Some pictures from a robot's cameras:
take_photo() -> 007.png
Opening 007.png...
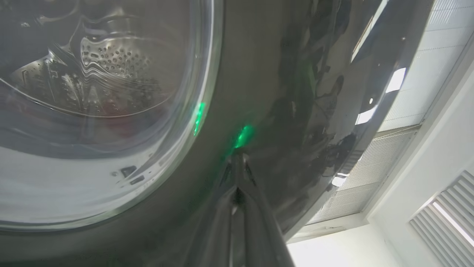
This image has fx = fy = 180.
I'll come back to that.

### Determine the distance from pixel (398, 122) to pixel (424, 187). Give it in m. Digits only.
0.84

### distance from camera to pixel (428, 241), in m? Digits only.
1.75

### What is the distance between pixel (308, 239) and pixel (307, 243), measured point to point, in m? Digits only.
0.06

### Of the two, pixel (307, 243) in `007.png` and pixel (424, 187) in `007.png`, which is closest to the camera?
pixel (424, 187) in `007.png`

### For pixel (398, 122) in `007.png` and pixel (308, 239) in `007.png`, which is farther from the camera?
pixel (308, 239) in `007.png`

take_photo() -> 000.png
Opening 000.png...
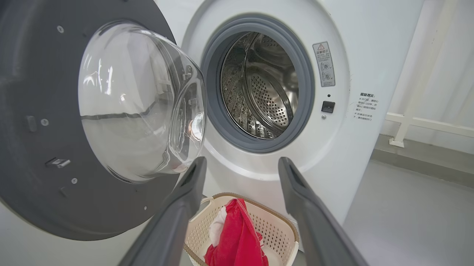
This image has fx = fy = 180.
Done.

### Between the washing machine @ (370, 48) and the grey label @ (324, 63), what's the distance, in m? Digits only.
0.08

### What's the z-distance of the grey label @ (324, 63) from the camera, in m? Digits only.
0.34

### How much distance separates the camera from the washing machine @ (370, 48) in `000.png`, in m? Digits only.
0.28

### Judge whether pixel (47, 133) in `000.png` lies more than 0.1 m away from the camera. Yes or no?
yes

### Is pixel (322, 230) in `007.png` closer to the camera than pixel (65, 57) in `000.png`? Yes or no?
no

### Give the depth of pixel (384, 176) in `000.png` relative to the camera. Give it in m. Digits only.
0.89

